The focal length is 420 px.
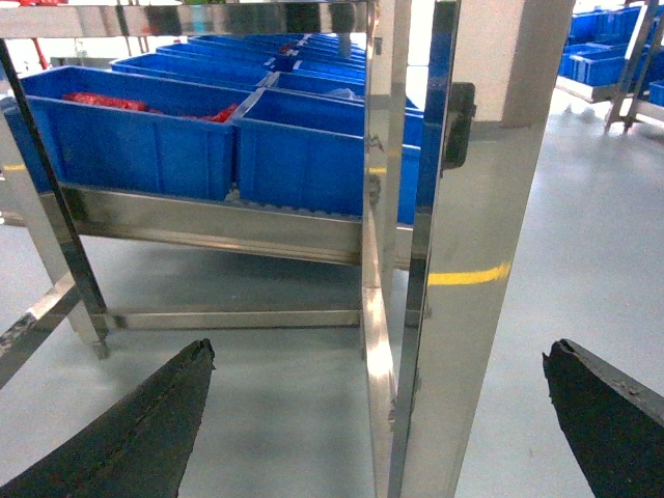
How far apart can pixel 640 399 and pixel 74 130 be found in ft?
3.113

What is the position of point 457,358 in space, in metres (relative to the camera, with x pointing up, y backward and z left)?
(-0.052, -0.213, -0.060)

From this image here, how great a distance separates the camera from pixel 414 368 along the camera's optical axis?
22.1 cm

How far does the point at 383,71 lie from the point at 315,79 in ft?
3.047

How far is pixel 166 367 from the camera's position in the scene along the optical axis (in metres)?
0.090

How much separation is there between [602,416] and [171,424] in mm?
84

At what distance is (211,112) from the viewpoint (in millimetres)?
1078

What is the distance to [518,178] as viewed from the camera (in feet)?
0.539

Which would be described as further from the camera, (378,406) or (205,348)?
(378,406)

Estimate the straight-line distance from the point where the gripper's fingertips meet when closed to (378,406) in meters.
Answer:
0.494

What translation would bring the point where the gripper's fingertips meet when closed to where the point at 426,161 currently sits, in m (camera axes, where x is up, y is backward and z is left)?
(0.064, -0.073, -0.027)

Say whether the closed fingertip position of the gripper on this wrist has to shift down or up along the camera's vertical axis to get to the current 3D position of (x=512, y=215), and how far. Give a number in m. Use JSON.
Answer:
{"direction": "up", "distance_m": 0.041}

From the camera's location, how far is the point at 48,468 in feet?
0.211

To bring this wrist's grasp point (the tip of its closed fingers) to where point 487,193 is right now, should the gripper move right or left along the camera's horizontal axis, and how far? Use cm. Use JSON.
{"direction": "right", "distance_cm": 5.1}

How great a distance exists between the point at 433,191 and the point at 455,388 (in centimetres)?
11.4

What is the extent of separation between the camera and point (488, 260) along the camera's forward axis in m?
0.184

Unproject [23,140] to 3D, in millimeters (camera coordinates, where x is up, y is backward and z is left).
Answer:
(187, -654, 503)

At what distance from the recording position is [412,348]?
21.9cm

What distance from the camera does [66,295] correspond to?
2.468 feet

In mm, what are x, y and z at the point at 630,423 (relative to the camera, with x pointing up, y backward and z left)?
(-29, -73, -51)

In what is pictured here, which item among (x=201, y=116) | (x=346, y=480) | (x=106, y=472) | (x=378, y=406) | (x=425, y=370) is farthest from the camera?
(x=201, y=116)

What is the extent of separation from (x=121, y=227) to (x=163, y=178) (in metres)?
0.132

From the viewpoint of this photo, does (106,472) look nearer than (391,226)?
Yes

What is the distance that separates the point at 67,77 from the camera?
1.000 meters

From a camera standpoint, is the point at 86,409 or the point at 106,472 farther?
the point at 86,409

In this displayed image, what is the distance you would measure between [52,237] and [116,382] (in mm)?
314

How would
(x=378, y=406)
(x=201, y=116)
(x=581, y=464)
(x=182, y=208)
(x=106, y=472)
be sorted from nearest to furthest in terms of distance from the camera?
(x=106, y=472), (x=581, y=464), (x=378, y=406), (x=182, y=208), (x=201, y=116)
